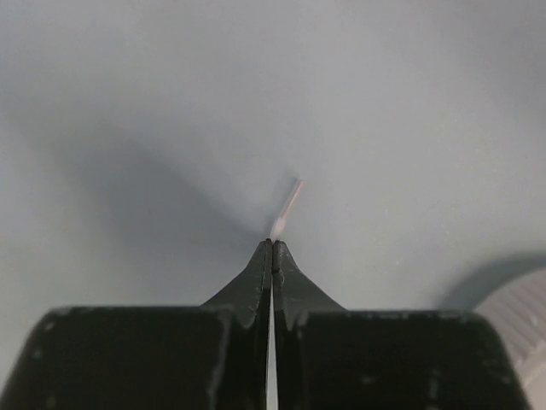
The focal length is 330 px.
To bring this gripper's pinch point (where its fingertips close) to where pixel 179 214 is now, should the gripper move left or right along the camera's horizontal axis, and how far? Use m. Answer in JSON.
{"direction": "left", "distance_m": 0.041}

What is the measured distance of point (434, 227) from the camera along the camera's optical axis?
0.475 feet

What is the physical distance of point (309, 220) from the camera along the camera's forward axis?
146 millimetres

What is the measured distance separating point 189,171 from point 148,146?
2.0 cm

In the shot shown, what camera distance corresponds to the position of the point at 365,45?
129 mm

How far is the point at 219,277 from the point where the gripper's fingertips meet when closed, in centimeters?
2.8

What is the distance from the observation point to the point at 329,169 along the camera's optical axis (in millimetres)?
141

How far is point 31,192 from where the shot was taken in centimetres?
14.8

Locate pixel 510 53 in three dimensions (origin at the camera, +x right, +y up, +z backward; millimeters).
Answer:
(91, 60, -128)

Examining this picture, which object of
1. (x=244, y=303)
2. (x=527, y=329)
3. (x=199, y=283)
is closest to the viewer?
(x=244, y=303)

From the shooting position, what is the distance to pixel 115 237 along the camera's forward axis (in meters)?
0.151

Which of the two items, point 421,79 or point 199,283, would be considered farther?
point 199,283

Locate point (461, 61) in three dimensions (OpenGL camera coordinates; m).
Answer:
(0.073, 0.057, -0.129)

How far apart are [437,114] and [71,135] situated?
0.503ft

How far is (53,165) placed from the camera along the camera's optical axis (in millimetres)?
145

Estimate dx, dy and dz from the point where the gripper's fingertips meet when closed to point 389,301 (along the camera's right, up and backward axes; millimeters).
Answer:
(54, -26, -4)

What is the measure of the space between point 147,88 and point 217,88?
29mm

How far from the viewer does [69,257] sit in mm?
154

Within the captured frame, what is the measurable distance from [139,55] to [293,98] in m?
0.065

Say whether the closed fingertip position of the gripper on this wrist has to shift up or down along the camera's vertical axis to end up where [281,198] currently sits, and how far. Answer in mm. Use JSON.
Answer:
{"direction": "up", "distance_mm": 22}

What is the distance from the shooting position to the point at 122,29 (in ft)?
0.431

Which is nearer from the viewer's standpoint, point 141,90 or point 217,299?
point 217,299

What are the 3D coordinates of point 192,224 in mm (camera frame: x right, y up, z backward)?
(-37, -7, -148)

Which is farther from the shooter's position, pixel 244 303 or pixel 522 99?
pixel 522 99

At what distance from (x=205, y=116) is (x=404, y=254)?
105 mm

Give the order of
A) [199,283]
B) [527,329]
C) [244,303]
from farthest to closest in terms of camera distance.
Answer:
1. [199,283]
2. [527,329]
3. [244,303]
